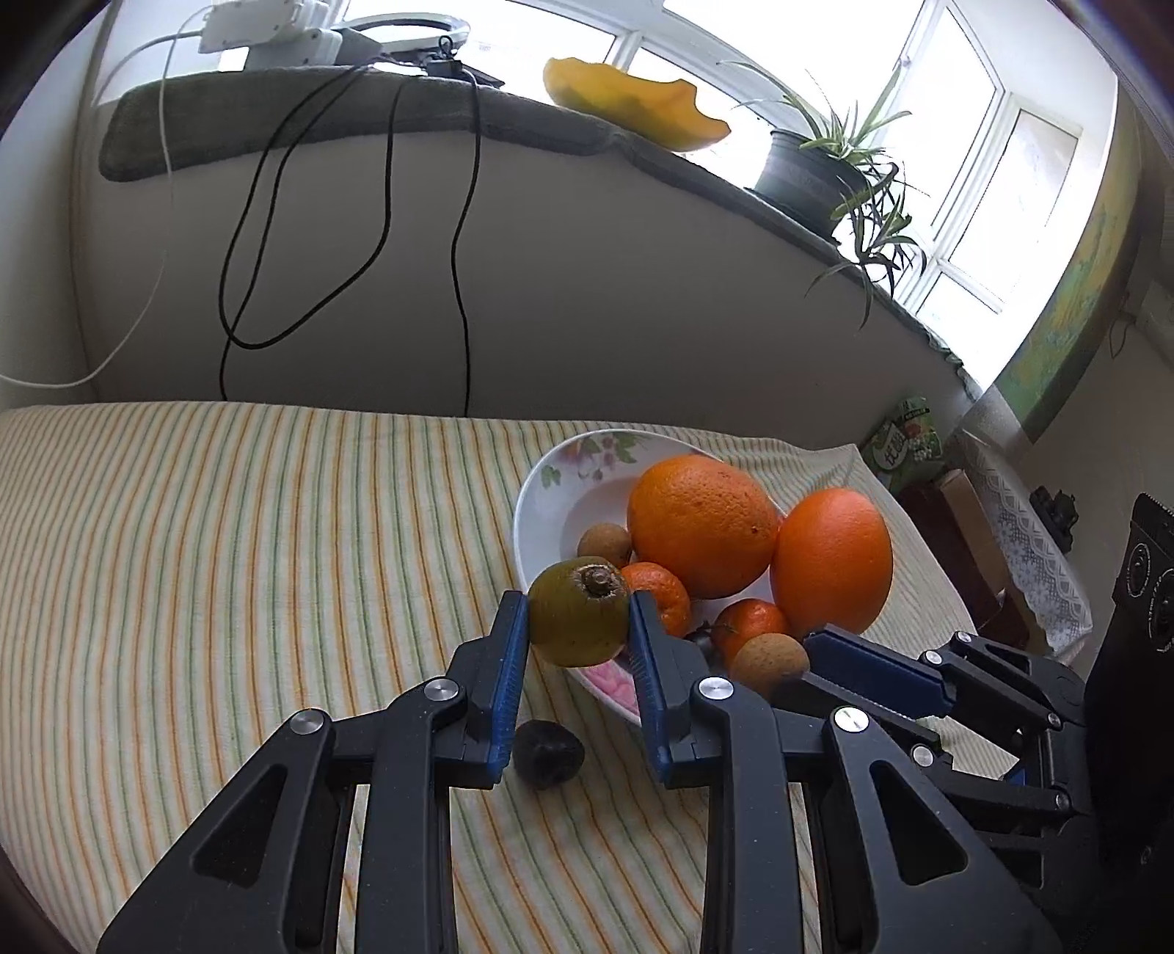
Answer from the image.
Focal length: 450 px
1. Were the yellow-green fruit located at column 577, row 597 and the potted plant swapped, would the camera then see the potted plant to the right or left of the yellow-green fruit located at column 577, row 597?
left
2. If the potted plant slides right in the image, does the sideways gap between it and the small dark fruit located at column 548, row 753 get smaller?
no
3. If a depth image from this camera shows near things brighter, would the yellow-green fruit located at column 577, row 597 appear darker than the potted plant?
no
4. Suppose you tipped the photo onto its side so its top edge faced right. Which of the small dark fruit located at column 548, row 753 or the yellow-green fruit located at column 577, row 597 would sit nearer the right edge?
the yellow-green fruit
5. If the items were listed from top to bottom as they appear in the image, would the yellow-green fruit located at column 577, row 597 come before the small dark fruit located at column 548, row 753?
yes
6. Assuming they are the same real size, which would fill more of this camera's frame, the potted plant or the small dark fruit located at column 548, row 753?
the small dark fruit
